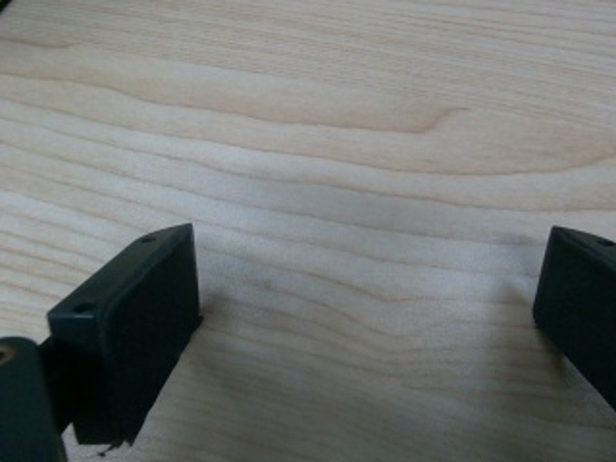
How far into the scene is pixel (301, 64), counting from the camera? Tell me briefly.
Pixel (301, 64) lies at roughly 14.0 centimetres from the camera.

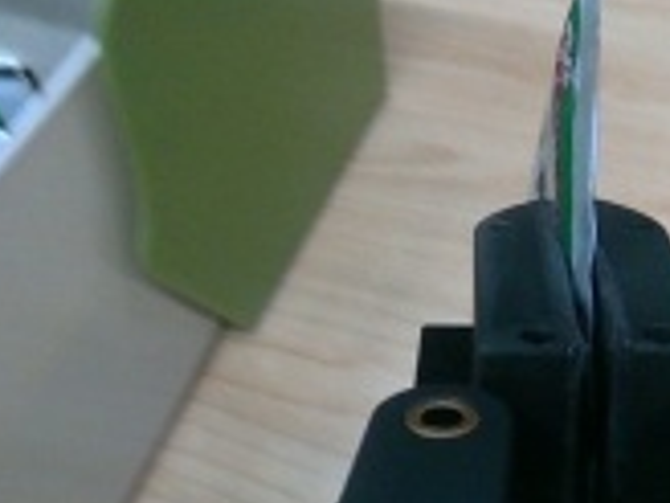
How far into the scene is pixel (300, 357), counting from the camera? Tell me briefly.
Pixel (300, 357) lies at roughly 27.0 centimetres from the camera.

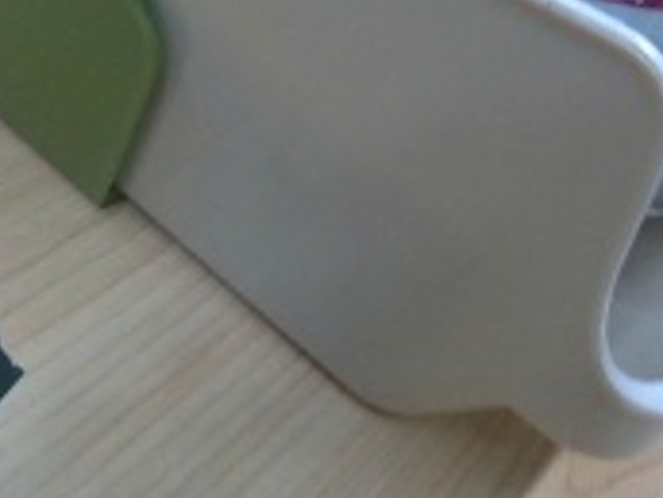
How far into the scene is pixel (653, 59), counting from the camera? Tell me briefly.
Pixel (653, 59) lies at roughly 9.3 centimetres from the camera.

